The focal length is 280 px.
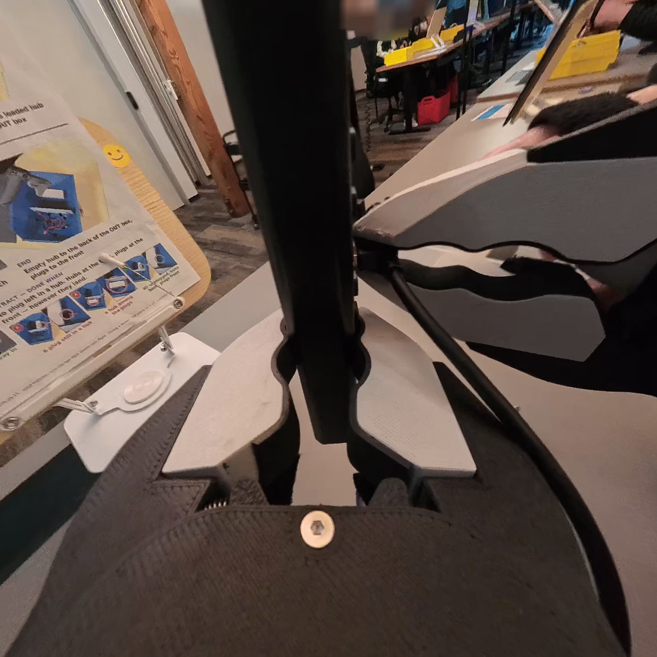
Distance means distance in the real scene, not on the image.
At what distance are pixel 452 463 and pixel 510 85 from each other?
6.948 ft

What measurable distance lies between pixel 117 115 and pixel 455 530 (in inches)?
174.10

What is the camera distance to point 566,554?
50 millimetres

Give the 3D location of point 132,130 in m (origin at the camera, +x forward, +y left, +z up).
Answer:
(3.191, 2.190, 2.199)

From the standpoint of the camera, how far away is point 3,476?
1.300ft

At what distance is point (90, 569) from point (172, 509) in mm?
14

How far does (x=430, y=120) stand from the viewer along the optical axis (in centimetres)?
386.0

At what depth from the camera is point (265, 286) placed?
2.021 feet

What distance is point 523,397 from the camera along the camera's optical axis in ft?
1.08

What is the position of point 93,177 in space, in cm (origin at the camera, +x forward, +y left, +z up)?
(31.5, 25.9, 16.6)

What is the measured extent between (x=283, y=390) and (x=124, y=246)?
36.3cm

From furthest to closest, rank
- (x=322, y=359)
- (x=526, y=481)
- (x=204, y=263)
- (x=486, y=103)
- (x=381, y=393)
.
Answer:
1. (x=486, y=103)
2. (x=204, y=263)
3. (x=322, y=359)
4. (x=381, y=393)
5. (x=526, y=481)

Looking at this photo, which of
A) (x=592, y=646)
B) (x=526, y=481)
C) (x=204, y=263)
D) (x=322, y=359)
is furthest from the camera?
(x=204, y=263)

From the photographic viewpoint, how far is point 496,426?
0.07m

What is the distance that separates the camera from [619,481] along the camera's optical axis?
256mm

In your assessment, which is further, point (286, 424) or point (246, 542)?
point (286, 424)

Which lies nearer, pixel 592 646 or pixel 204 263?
pixel 592 646

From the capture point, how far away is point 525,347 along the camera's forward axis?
0.354ft

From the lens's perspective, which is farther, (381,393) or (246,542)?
(381,393)

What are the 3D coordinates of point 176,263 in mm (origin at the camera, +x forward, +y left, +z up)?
(374, 199, 84)

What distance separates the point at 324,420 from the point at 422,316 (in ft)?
0.21

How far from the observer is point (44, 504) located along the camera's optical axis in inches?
13.93

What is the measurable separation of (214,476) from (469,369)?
0.224 feet
